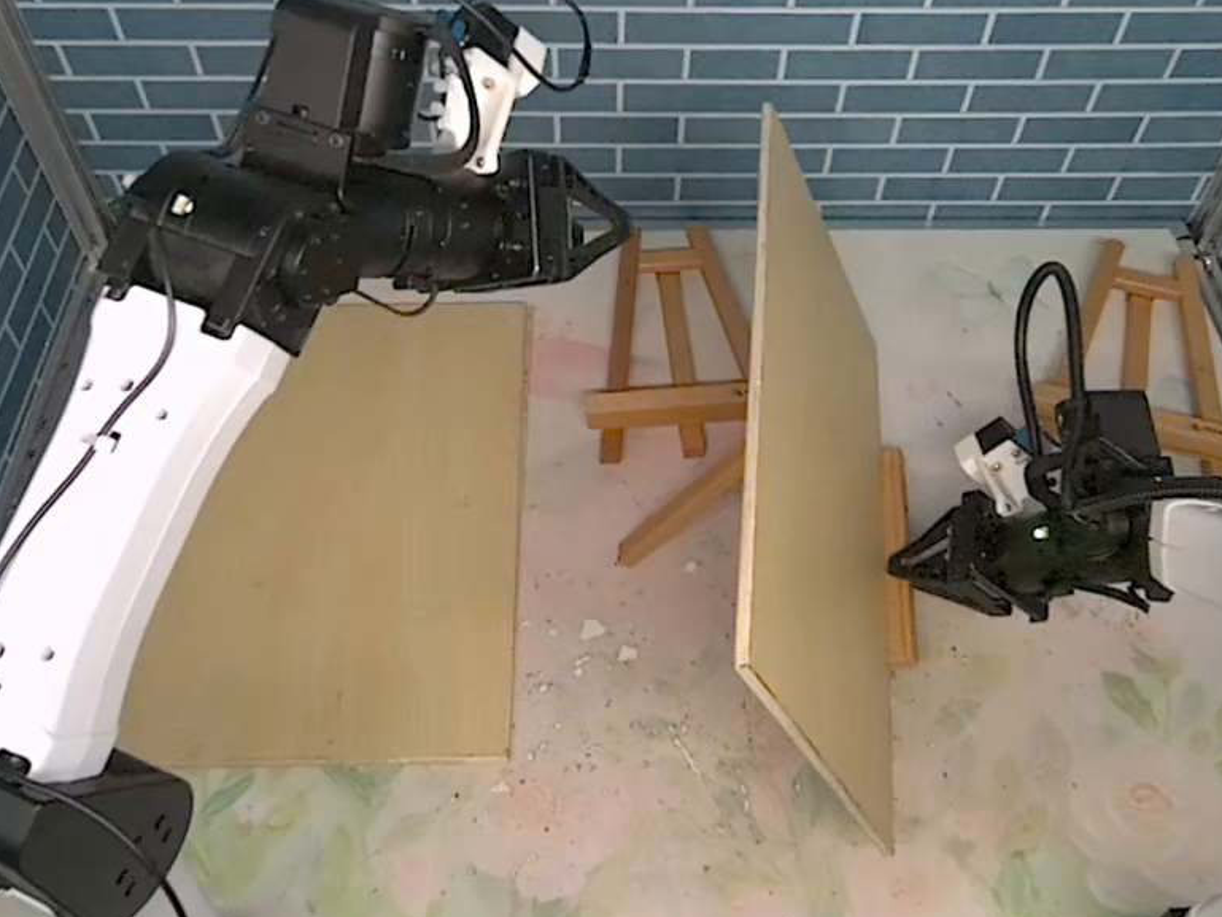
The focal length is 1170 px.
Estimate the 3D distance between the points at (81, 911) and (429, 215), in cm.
32.0
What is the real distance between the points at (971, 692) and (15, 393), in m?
0.90
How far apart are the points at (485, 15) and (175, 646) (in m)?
0.60
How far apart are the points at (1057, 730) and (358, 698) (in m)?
0.54
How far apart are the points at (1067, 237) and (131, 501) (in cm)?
105.6
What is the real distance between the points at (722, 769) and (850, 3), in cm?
66.5
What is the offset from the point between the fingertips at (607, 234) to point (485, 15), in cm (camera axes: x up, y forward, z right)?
10.9, -6.3, -6.4
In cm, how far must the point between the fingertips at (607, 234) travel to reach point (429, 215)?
14.4
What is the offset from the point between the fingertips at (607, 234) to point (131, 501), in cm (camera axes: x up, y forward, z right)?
-11.9, -24.2, -17.6
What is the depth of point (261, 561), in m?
0.97
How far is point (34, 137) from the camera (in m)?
1.14
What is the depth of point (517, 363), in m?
1.11
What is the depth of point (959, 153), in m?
1.20
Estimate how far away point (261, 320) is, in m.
0.46
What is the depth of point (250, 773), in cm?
87.2
